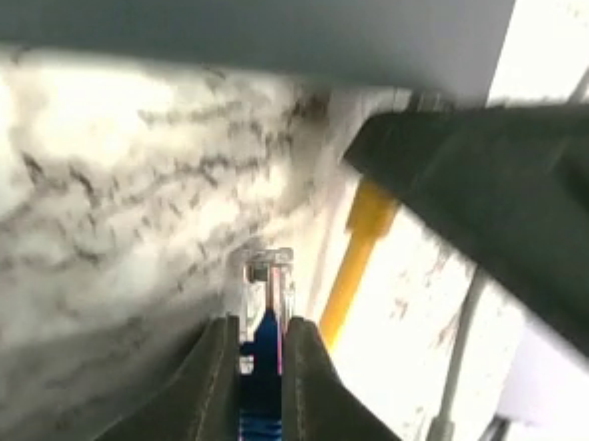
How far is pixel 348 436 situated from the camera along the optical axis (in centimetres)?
8.5

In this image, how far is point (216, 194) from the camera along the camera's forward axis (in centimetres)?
13.3

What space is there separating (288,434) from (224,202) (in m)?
0.057

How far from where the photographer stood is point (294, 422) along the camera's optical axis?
0.090 meters

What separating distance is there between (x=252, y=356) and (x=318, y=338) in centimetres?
1.3

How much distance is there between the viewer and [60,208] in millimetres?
100

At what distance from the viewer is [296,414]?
92 millimetres

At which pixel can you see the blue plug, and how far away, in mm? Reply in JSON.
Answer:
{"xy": [260, 412], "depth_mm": 94}

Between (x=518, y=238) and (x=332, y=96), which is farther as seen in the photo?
(x=332, y=96)

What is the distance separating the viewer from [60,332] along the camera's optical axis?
0.108m

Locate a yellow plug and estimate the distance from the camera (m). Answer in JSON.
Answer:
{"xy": [362, 234], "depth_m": 0.173}

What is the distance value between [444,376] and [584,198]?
0.249 m

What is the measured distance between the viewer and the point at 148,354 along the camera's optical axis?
0.426 ft

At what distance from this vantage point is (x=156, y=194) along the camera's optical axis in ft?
0.386

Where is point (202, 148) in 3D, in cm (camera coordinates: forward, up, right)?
(12.5, 1.1, -1.5)

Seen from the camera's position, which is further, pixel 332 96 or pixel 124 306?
pixel 332 96

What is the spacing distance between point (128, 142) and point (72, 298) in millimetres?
23

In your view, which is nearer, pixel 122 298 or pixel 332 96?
pixel 122 298

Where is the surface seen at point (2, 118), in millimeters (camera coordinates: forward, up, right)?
(87, 11, -32)
